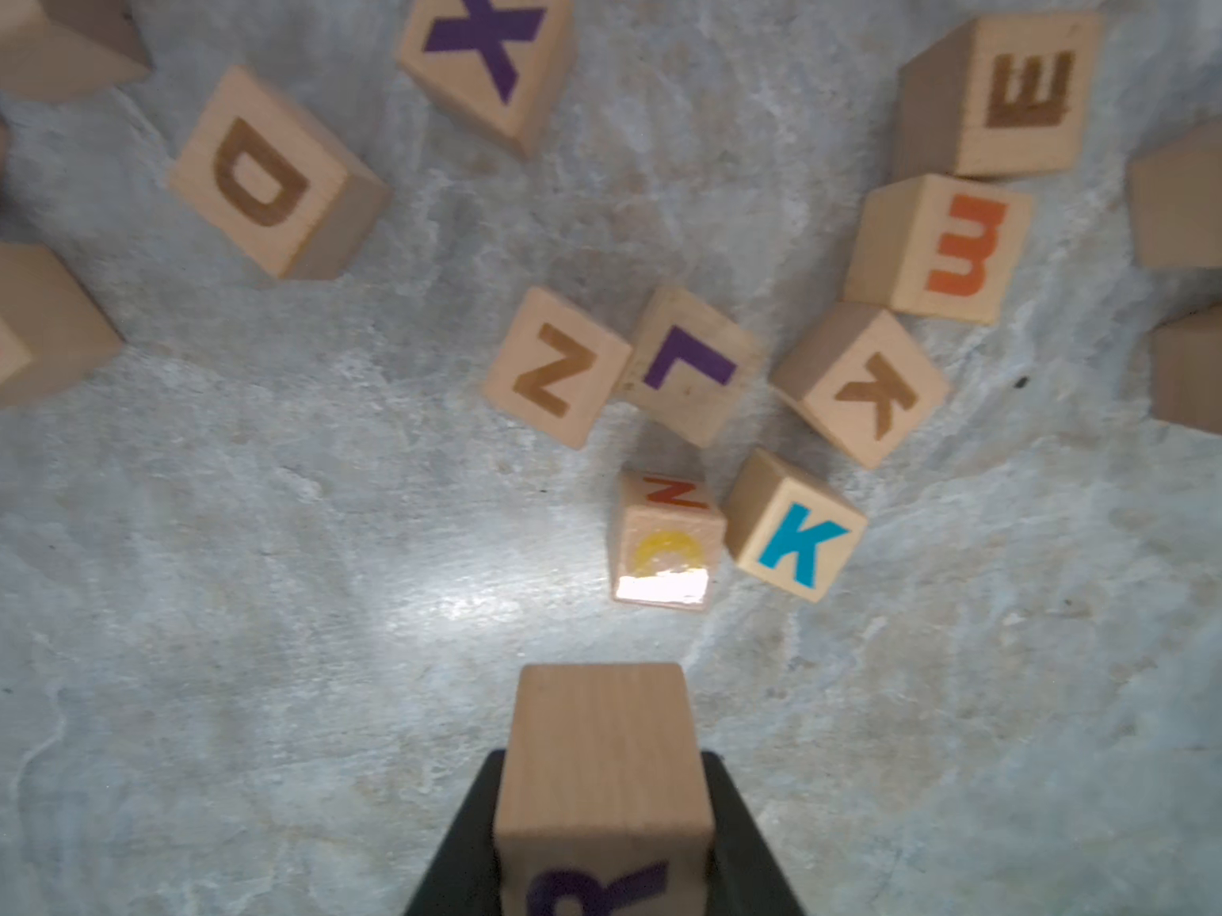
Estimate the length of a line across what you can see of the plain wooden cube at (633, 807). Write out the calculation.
Real size ≈ 2.9 cm
Edges: (497, 807), (711, 807)
Size in pixels = 711 − 497 = 214 px
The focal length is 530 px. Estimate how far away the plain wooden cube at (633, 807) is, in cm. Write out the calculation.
Distance from the camera = focal length × real size ÷ size in pixels = 530 × 2.9 ÷ 214 = 7.2 cm
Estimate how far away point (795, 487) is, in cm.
15.1
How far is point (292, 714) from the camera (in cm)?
20.0
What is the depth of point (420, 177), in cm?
14.8
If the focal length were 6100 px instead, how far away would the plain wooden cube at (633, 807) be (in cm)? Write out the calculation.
Distance from the camera = focal length × real size ÷ size in pixels = 6100 × 2.9 ÷ 214 = 82.7 cm
